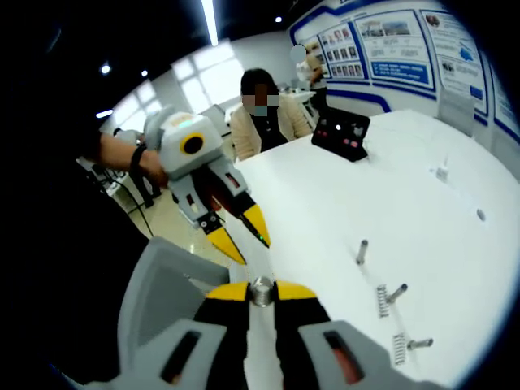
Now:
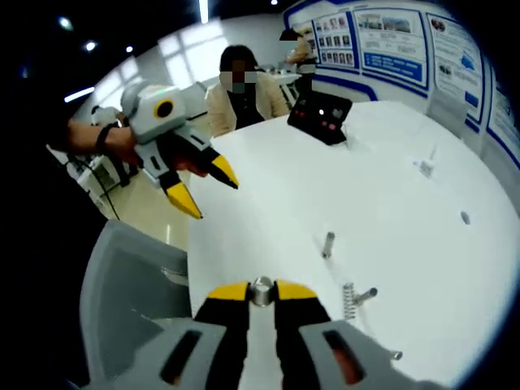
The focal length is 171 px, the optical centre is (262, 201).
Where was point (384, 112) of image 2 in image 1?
[400, 124]
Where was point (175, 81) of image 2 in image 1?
[193, 104]
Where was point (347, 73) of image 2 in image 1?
[358, 85]
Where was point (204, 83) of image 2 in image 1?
[221, 105]
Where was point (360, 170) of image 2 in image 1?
[383, 183]
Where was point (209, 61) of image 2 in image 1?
[223, 83]
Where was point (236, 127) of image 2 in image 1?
[262, 149]
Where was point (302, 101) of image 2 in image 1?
[323, 121]
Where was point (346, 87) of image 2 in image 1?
[359, 99]
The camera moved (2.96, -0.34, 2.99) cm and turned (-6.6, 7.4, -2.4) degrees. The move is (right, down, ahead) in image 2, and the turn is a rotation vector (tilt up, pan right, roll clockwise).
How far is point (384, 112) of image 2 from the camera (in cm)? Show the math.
Same point in image 1: (400, 124)
Lens distortion: too large to triangulate
Depth by eye ≈ 55.4 cm
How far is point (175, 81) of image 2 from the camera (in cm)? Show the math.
Same point in image 1: (193, 104)
Lens distortion: too large to triangulate
Depth by eye ≈ 297.3 cm
